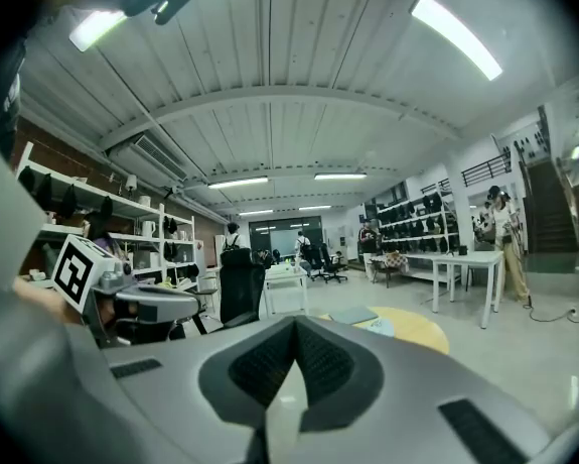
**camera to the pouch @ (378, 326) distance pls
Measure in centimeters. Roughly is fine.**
roughly 48 cm

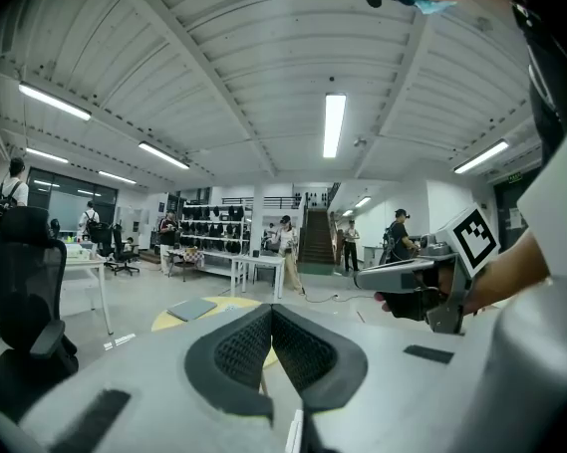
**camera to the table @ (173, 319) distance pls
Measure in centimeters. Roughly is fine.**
roughly 49 cm

